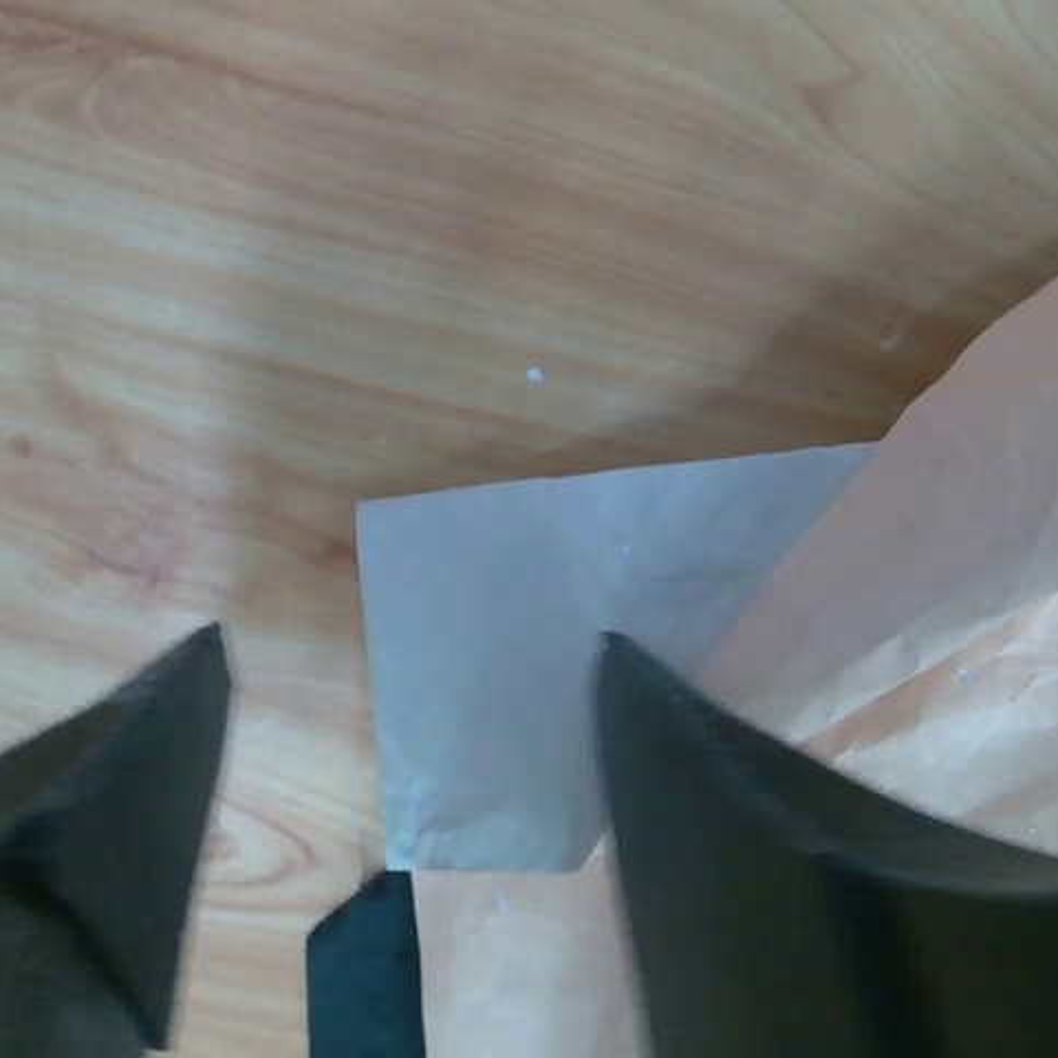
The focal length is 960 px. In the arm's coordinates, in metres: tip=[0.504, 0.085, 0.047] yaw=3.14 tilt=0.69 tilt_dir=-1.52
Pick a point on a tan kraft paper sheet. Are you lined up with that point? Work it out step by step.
Tan kraft paper sheet: pixel (1037, 640)
Spot straight below the gripper: (417, 608)
Offset right in the image ≈ 0.106 m
Offset up in the image ≈ -0.002 m
Image right, in the arm's axes = (cos(yaw), sin(yaw)) = (cos(3.14), sin(3.14)) = (-1.000, 0.002)
Image up, in the arm's axes = (-sin(yaw), cos(yaw)) = (-0.002, -1.000)
Move = offset right × image right + offset up × image up = 0.106 × (-1.000, 0.002) + (-0.002) × (-0.002, -1.000) = (-0.106, 0.002) m
Goal = tip + move = (0.504, 0.085) + (-0.106, 0.002) = (0.398, 0.087) m
Length of the move = √((-0.106)² + 0.002²) = 0.106 m
Lined up (within 0.02 m)? 0.106 ≥ 0.02, so no
